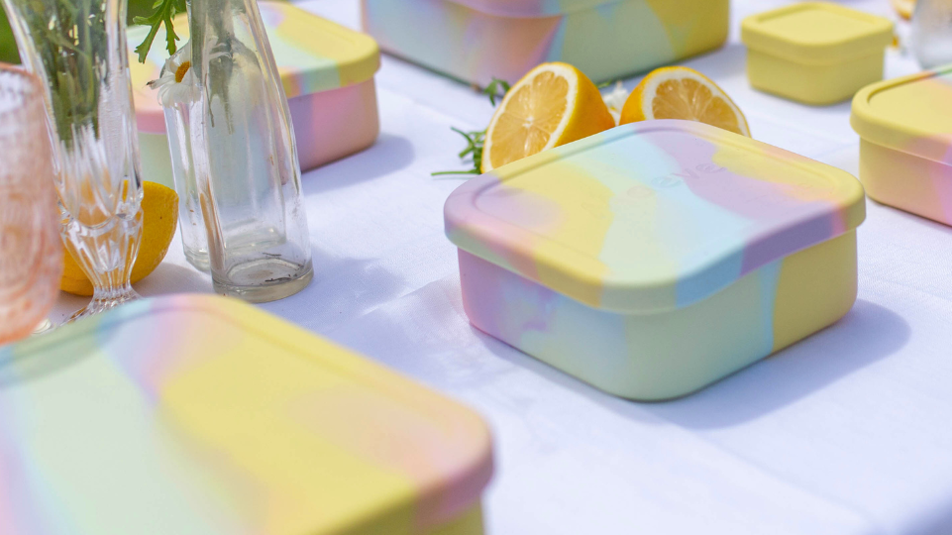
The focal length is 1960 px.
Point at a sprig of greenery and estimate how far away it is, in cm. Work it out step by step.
Position in the image: (476, 137)
Endpoints: (458, 175), (500, 80)
Apparent span = √((500 − 458)² + (175 − 80)²) = 104 px
Actual span ≈ 5.7 cm
Distance = focal length × actual span ÷ apparent span = 1960 × 5.7 ÷ 104 = 107.4 cm
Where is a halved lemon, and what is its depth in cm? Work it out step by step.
Position in the image: (544, 114)
Endpoints: (482, 148), (595, 86)
Apparent span = √((595 − 482)² + (148 − 86)²) = 129 px
Actual span ≈ 6.6 cm
Distance = focal length × actual span ÷ apparent span = 1960 × 6.6 ÷ 129 = 100.3 cm
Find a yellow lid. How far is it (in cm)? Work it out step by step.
Position in the image: (816, 33)
Endpoints: (741, 32), (892, 34)
Apparent span = √((892 − 741)² + (34 − 32)²) = 151 px
Actual span ≈ 8.9 cm
Distance = focal length × actual span ÷ apparent span = 1960 × 8.9 ÷ 151 = 115.5 cm
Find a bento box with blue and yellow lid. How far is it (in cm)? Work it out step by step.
Position in the image: (657, 253)
Endpoints: (462, 262), (853, 246)
Apparent span = √((853 − 462)² + (262 − 246)²) = 391 px
Actual span ≈ 17.1 cm
Distance = focal length × actual span ÷ apparent span = 1960 × 17.1 ÷ 391 = 85.7 cm
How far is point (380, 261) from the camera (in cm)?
96.7
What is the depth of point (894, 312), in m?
0.899
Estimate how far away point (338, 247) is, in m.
0.985
